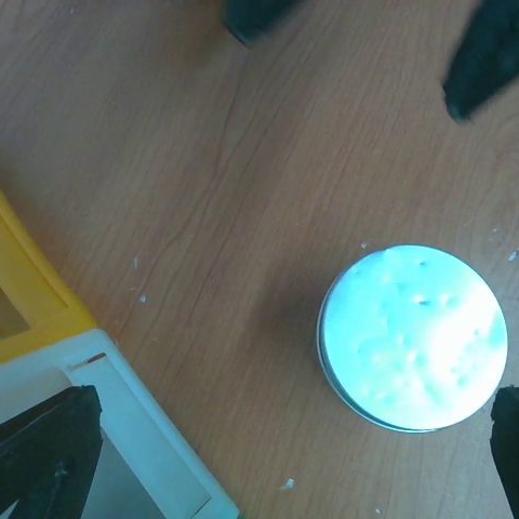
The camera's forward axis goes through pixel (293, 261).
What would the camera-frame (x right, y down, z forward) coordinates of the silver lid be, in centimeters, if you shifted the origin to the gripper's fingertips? (5.3, -0.5, 9.2)
